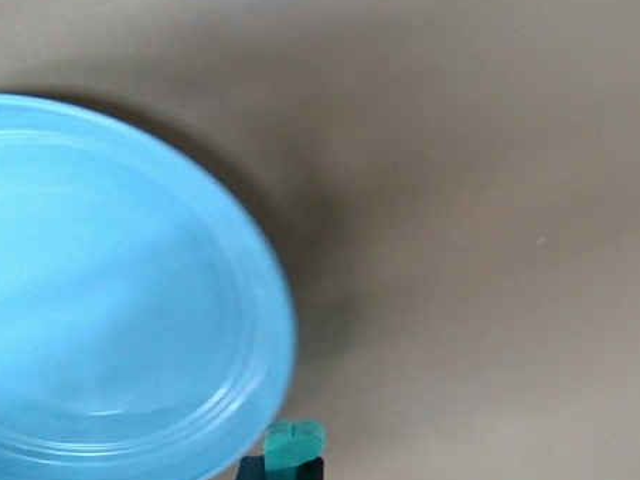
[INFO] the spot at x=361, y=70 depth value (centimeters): 21.1
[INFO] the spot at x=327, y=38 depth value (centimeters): 20.5
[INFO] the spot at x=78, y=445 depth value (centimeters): 26.1
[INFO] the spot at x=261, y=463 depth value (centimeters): 15.0
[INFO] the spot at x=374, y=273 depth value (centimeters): 24.8
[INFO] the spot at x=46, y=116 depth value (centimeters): 18.7
